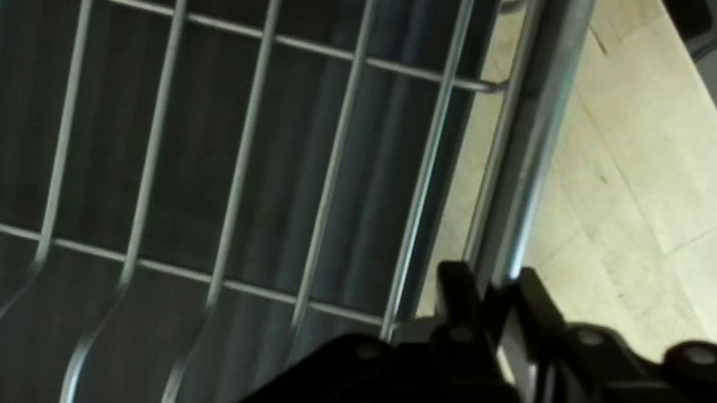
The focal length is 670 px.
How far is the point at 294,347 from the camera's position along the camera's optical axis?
0.237 metres

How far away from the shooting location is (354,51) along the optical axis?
0.729 feet

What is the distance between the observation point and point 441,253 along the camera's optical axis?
27.3 centimetres

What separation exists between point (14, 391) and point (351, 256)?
135mm

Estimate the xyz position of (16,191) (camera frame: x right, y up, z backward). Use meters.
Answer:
(-0.117, 0.003, -0.230)

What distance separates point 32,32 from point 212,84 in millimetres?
61

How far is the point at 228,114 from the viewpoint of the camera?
0.743 feet

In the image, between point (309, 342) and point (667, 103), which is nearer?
point (309, 342)

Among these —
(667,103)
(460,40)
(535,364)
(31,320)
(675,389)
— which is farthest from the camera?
(667,103)

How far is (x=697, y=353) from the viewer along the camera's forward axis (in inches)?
4.64

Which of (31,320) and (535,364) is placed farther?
(31,320)

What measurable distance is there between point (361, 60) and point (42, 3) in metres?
0.106

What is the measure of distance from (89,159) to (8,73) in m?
0.038

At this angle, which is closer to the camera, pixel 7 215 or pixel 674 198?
pixel 7 215

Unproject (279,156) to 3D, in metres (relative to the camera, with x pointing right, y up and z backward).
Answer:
(-0.027, 0.015, -0.228)

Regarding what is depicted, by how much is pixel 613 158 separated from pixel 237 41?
0.155m

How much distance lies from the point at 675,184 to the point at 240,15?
0.597 ft

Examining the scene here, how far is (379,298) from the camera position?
0.776ft

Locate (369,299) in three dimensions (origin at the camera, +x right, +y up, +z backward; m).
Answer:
(0.004, -0.035, -0.237)

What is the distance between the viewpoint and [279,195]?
0.755 ft

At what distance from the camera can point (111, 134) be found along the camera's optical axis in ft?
0.747

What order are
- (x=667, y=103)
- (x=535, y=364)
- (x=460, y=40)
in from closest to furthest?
(x=535, y=364) < (x=460, y=40) < (x=667, y=103)

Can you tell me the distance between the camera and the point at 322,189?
0.752ft
